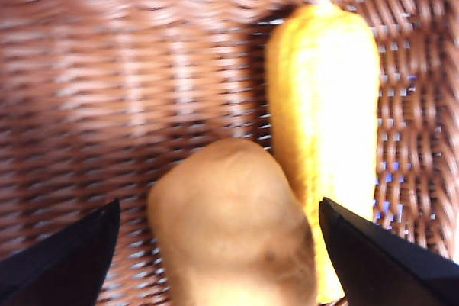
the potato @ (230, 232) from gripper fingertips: 15 millimetres.
